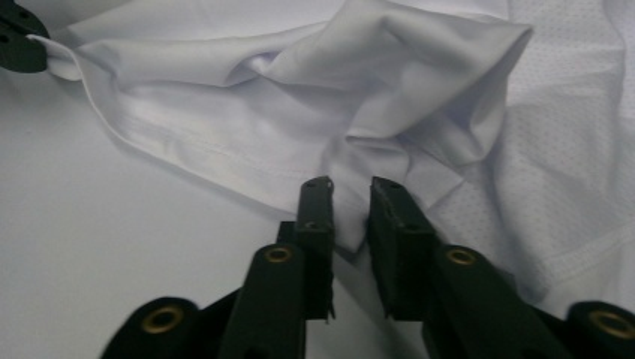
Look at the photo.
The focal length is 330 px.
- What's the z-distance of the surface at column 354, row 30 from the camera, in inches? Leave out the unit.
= 3.0
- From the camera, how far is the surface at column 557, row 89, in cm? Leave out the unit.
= 10.8
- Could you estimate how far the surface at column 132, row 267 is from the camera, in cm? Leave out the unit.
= 11.8
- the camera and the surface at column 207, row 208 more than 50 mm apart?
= yes
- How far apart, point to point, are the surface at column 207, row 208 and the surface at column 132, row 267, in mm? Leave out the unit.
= 34
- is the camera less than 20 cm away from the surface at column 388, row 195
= yes
